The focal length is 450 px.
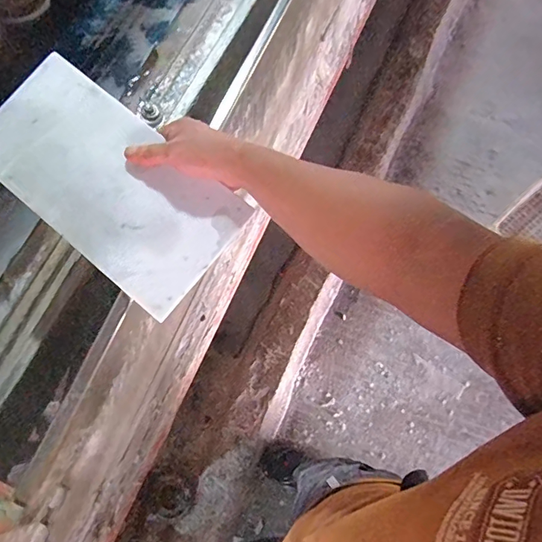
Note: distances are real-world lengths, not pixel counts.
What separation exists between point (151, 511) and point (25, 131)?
0.96 m

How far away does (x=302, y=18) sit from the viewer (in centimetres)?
74.8

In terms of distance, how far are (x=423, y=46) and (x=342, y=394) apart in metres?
1.29

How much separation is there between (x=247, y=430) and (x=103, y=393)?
0.76 meters

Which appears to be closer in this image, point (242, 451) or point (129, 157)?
point (129, 157)

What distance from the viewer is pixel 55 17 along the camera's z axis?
83.2 centimetres

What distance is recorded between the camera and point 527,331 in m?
0.27

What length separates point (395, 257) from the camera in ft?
1.21

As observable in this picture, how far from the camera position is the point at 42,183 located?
1.631ft

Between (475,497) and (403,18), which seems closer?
(475,497)

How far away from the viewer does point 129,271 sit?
1.565 ft

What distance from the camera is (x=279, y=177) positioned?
1.476 ft

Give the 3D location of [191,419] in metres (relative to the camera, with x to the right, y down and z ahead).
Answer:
(-0.224, 0.416, 1.214)

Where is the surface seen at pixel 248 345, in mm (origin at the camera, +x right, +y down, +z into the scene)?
(-72, 227, 1336)

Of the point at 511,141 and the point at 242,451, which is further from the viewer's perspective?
the point at 511,141

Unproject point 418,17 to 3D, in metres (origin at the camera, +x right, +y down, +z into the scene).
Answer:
(0.527, -0.917, 1.716)

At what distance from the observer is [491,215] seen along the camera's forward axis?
1.61 meters

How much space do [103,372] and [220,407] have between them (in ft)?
2.76

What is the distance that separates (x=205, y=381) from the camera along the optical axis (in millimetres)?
1279

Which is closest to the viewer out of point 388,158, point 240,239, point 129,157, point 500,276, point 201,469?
point 500,276

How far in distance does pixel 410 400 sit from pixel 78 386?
1.15m

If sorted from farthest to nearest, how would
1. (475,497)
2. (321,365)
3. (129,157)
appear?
(321,365)
(129,157)
(475,497)

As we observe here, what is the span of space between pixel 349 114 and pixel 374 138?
0.405 ft
